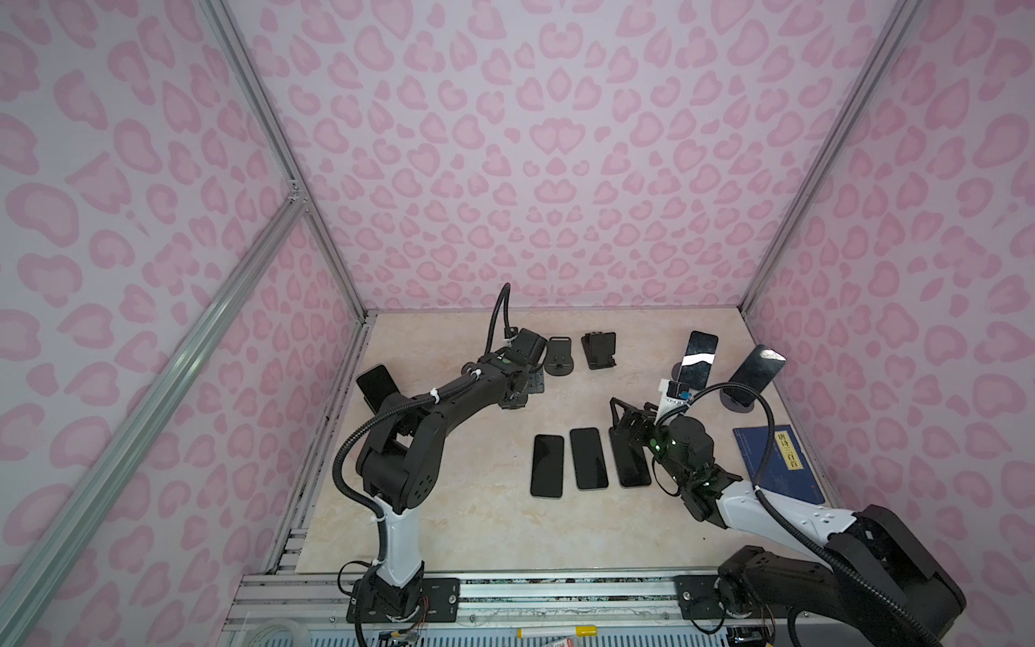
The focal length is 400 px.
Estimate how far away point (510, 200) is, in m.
0.99
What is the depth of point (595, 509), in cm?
86.0
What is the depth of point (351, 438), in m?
0.45
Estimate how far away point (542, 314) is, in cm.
122.5
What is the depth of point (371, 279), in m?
1.17
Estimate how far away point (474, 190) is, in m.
0.97
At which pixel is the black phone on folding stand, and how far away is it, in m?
(629, 455), 1.022 m
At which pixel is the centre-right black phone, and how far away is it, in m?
(589, 455), 0.929 m
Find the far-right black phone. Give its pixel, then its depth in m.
(758, 370), 0.942 m
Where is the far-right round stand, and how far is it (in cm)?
(731, 403), 102.6 cm
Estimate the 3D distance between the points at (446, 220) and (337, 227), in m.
0.28
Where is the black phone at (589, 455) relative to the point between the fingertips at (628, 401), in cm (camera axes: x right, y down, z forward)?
-7.5, 13.4, 6.6
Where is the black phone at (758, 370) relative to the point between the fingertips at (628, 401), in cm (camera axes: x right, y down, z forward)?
32.1, -6.3, 8.0
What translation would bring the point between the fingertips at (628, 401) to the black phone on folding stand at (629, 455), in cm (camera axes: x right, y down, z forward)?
4.1, 15.9, 16.0
